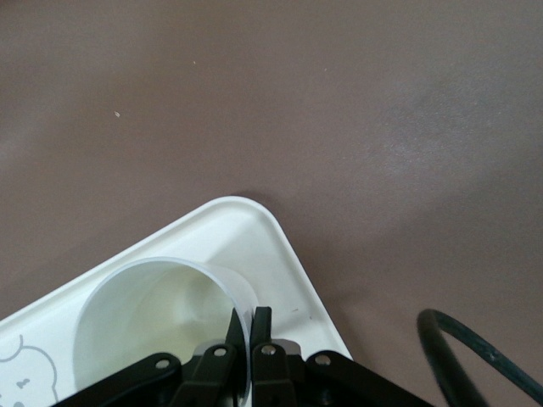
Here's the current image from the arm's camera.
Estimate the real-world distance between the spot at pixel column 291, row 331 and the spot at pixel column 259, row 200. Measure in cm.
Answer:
8.5 centimeters
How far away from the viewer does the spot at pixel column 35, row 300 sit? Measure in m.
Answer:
0.229 meters or so.
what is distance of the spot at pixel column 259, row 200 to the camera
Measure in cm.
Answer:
21.5 centimeters.
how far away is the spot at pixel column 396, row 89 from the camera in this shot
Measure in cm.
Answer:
The camera is 20.8 centimeters from the spot at pixel column 396, row 89.
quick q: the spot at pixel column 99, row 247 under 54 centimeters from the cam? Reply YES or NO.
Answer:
YES
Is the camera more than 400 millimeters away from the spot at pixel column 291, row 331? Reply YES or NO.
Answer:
NO
